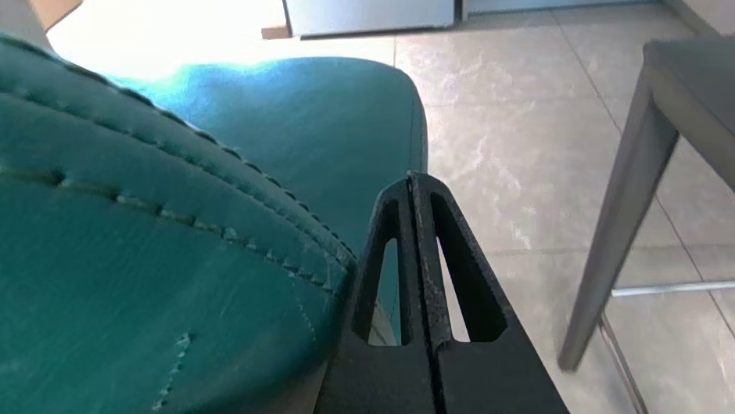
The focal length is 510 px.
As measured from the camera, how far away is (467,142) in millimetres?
1406

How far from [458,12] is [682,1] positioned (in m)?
0.773

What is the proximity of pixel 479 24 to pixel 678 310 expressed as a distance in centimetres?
136.8

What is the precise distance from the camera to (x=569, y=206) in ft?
3.875

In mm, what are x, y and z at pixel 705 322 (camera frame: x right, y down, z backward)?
(627, 213, -920)

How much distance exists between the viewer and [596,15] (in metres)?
1.898

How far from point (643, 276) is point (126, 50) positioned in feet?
6.832

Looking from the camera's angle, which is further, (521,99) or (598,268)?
(521,99)

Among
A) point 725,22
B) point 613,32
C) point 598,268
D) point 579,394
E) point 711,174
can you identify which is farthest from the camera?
point 613,32

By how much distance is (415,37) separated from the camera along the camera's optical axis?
1932 mm

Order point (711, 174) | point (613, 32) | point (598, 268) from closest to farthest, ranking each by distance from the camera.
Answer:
point (598, 268) → point (711, 174) → point (613, 32)

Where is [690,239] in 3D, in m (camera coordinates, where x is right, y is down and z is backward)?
(0.699, 0.071, -1.074)

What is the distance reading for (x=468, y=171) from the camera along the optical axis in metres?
1.310

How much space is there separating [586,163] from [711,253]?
1.196ft

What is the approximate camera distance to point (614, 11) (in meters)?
1.901

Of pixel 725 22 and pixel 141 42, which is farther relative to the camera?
pixel 141 42

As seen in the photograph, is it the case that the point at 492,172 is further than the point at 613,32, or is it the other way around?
the point at 613,32

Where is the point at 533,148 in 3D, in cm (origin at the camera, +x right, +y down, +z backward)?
(45.1, -15.9, -136.0)

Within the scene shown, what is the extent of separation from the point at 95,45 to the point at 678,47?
233.3 centimetres

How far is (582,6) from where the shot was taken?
6.418ft

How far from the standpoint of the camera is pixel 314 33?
198.0 centimetres

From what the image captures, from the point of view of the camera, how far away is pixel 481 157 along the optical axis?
53.20 inches

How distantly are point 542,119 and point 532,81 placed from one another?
21.7 cm
